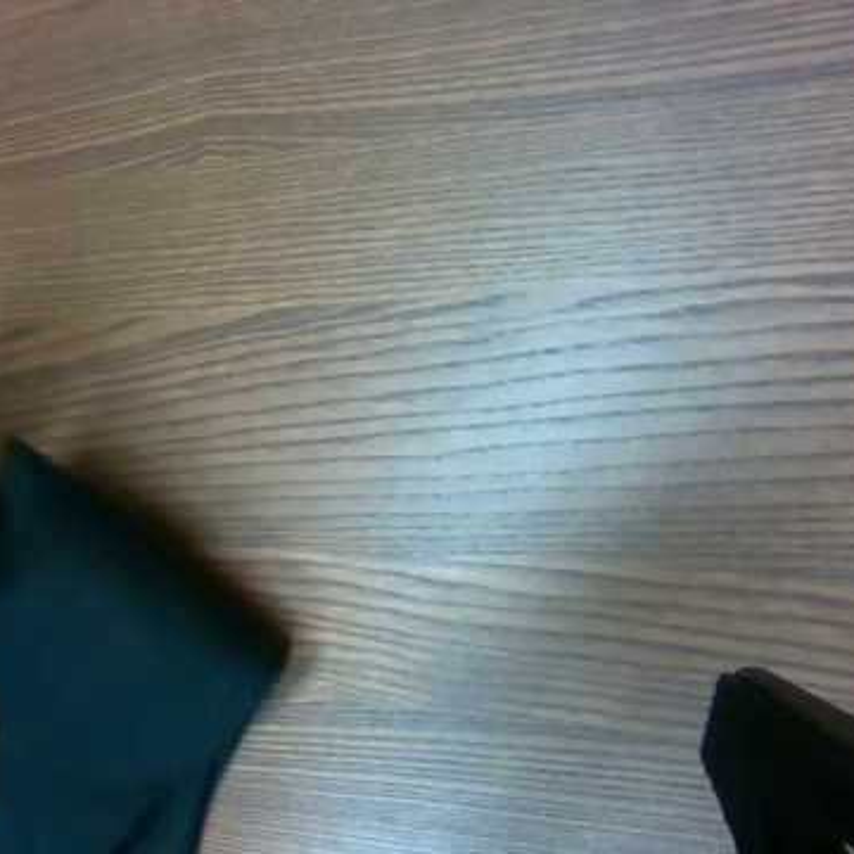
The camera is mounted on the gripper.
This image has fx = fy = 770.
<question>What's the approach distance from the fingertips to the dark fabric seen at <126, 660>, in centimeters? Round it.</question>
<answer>23 centimeters</answer>
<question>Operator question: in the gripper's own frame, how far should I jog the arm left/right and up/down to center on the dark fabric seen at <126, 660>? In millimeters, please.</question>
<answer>112 millimeters to the left; 195 millimeters down</answer>
